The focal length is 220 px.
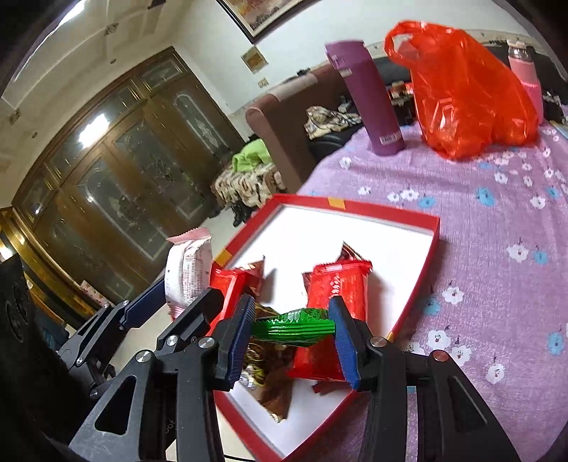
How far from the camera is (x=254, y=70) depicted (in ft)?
6.247

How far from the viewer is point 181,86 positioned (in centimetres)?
223.7

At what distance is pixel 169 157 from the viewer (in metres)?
2.447

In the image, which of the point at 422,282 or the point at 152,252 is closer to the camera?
the point at 422,282

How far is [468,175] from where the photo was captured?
8.10 inches

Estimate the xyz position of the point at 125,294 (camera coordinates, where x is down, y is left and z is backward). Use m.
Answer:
(0.685, 2.258, -2.310)

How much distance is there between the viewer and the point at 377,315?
17.2cm

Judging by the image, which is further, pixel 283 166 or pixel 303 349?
pixel 283 166

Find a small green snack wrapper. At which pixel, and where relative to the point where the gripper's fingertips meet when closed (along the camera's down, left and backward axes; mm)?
(295,325), offset (4, -2, 25)

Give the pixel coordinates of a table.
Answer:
[497,220]

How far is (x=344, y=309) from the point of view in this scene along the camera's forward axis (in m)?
0.099

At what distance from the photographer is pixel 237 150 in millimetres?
3085

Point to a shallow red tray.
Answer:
[422,263]

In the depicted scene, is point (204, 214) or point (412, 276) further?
point (204, 214)

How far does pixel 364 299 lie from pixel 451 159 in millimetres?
271

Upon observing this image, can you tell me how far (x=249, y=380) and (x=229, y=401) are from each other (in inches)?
2.26

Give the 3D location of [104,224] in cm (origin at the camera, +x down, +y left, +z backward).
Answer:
(-25.7, 234.4, -202.0)

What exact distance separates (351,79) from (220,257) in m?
0.347

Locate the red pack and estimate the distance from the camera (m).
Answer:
[337,285], 0.174 m

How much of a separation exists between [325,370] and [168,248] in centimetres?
305.8

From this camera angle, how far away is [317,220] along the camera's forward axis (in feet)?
0.976
